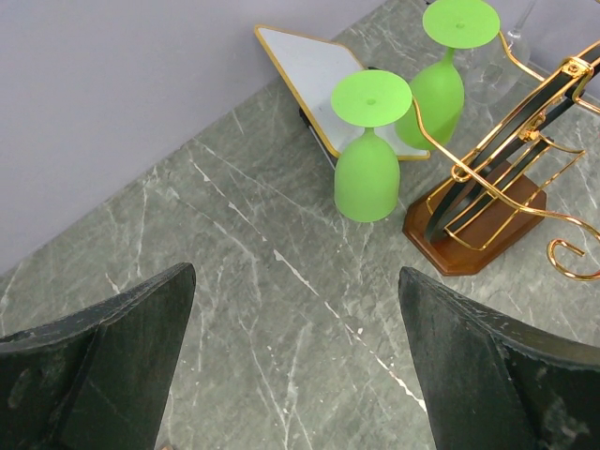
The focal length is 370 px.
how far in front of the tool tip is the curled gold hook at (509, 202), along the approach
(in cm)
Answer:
Close to 12.4 centimetres.
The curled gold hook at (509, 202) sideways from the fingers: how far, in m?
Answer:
About 0.166 metres right, I think.
